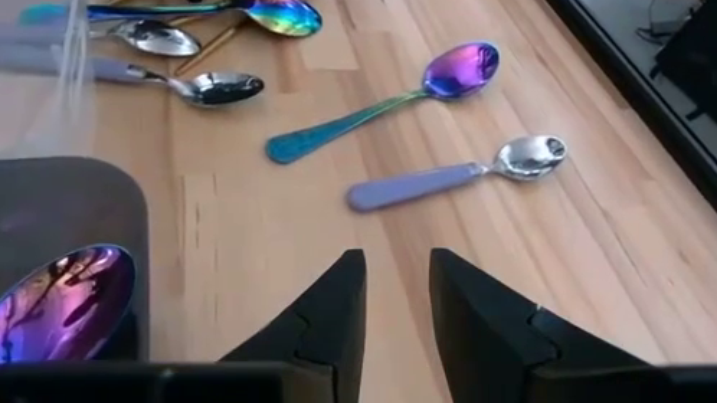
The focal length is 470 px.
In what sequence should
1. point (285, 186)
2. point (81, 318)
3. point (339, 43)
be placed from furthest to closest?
point (339, 43) → point (285, 186) → point (81, 318)

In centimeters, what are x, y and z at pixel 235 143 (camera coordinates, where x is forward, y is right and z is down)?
(27.7, -7.3, -3.5)

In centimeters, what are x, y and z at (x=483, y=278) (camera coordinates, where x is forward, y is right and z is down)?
(8.9, 2.4, 1.4)

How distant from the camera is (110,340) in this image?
16.5cm

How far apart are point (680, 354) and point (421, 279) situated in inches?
6.33

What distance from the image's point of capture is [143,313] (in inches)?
6.89

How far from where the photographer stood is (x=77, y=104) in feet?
0.865

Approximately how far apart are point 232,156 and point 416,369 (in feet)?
0.505

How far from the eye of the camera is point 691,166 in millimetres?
374

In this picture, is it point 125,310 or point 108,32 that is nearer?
point 125,310

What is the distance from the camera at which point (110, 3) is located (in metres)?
0.320

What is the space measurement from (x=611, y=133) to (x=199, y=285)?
13.53 inches

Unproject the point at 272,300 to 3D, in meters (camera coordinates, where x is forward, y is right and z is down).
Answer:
(0.227, -0.041, 0.047)

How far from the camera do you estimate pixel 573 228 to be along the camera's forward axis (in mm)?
309

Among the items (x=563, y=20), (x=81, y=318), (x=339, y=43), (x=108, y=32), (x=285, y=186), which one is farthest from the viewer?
(x=563, y=20)

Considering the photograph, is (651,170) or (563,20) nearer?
(651,170)

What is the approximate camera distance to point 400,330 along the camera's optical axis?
235 millimetres

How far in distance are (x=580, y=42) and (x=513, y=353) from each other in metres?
0.481

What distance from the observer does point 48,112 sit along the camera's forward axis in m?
0.256

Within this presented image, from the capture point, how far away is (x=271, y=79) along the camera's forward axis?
31.8 centimetres

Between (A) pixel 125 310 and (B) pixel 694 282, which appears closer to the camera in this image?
(A) pixel 125 310

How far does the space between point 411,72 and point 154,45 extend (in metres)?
0.185

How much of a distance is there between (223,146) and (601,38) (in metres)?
0.379
